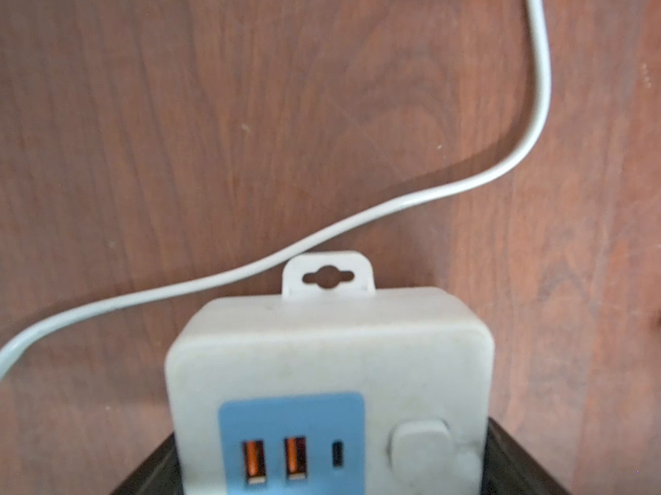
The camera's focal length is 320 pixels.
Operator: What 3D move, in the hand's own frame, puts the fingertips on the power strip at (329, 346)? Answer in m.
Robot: To get to the power strip: 0.003 m to the left, 0.040 m up and 0.012 m back.
